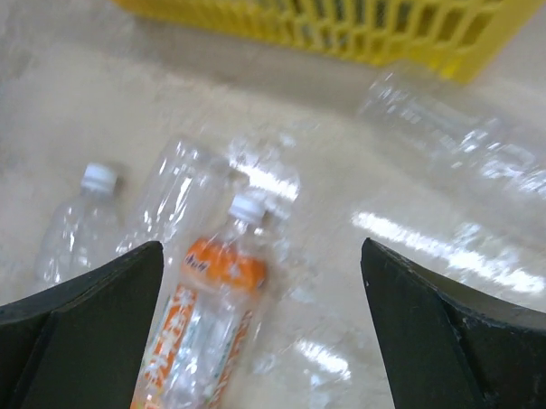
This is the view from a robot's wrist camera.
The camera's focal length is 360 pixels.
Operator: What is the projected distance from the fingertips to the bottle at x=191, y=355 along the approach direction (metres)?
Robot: Roughly 0.007 m ahead of the tips.
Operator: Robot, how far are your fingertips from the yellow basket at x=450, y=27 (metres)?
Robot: roughly 0.193 m
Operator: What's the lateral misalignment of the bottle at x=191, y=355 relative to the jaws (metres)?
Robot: Maybe 0.057 m to the left.
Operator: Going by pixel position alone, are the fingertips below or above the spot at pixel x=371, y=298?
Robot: In the picture, the fingertips are above the spot at pixel x=371, y=298.
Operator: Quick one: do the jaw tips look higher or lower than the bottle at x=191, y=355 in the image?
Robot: In the image, the jaw tips appear higher than the bottle at x=191, y=355.
